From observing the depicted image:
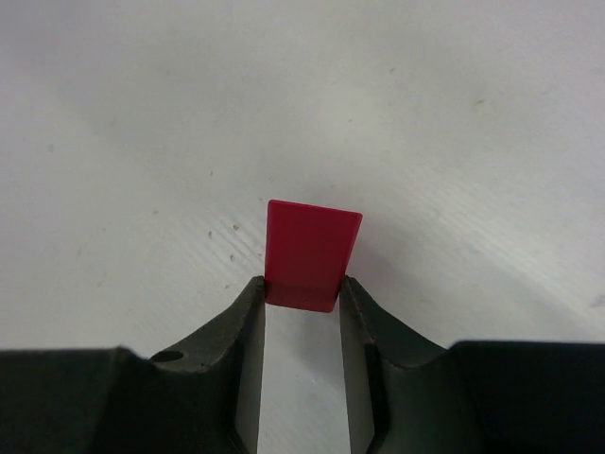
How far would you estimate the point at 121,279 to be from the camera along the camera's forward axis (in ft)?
0.715

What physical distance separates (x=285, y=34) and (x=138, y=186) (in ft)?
0.394

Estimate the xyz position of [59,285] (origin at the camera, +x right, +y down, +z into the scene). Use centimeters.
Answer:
(-15.7, 3.3, 23.0)

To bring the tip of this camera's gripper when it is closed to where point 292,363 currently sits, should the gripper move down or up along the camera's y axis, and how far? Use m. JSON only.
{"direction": "down", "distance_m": 0.048}

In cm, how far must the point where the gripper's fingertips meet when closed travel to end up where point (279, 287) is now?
1.2

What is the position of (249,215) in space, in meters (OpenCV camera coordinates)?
(-0.033, -0.009, 0.199)

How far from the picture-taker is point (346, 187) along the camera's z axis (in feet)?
0.612

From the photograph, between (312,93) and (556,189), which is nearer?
(556,189)

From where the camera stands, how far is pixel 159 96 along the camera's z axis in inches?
8.59

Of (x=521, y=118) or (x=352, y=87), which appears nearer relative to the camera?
(x=521, y=118)

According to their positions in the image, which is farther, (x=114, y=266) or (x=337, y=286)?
(x=114, y=266)

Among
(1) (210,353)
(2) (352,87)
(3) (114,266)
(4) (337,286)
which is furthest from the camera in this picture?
(3) (114,266)

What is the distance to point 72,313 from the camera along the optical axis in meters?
0.226

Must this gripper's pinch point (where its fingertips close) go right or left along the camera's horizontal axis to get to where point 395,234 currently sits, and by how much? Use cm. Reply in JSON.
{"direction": "right", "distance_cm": 4.2}

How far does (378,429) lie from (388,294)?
11.7 cm

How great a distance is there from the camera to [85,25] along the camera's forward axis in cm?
23.5

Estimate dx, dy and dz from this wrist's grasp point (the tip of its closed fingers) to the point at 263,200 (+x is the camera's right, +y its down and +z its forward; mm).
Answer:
(-23, -35, 48)

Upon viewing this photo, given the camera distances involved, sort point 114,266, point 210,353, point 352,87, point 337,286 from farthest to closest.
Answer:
point 114,266
point 352,87
point 337,286
point 210,353

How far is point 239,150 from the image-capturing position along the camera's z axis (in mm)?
203

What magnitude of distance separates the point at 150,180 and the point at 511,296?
7.84 inches

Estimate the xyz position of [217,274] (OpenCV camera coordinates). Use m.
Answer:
(-0.050, 0.023, 0.202)

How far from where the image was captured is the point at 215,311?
0.201 metres

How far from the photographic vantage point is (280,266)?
5.67 inches

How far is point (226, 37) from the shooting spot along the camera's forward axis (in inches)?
8.24

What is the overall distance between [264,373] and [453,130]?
13.8cm

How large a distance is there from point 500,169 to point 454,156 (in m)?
0.021

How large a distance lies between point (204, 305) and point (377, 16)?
177mm
